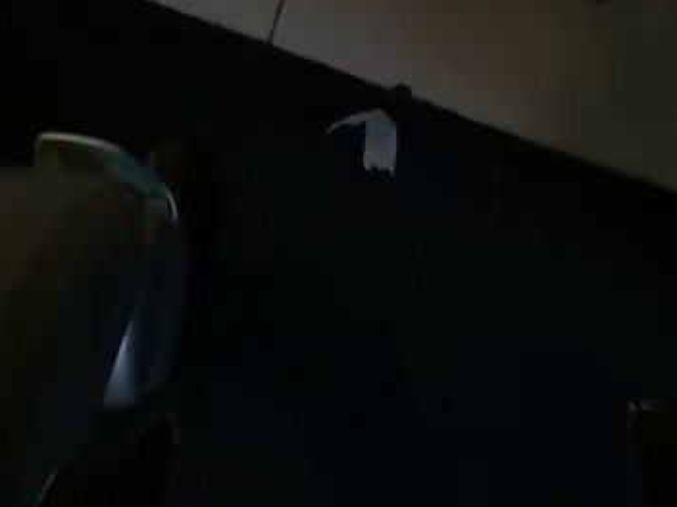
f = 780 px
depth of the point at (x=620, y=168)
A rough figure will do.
24 inches

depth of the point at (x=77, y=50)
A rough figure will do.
24 inches

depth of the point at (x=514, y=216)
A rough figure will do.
24 inches

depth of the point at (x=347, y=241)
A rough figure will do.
24 inches

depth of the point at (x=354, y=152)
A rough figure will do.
24 inches

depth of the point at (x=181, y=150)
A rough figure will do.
24 inches

